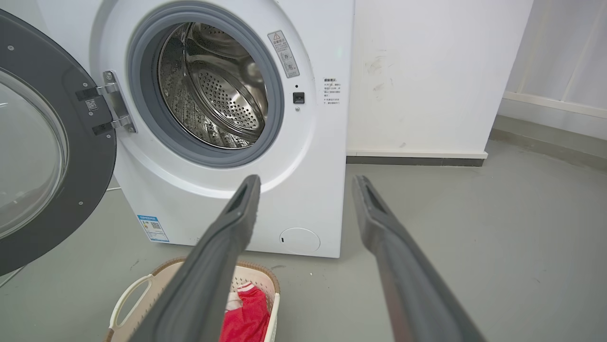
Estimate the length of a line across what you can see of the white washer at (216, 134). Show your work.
Real size: about 56.0 cm
Opposite edges: (51, 134), (345, 134)
Size in the image = 345 - 51 = 294 px
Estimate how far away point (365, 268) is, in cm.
68.4
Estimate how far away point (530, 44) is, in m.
1.117
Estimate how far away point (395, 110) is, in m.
1.011
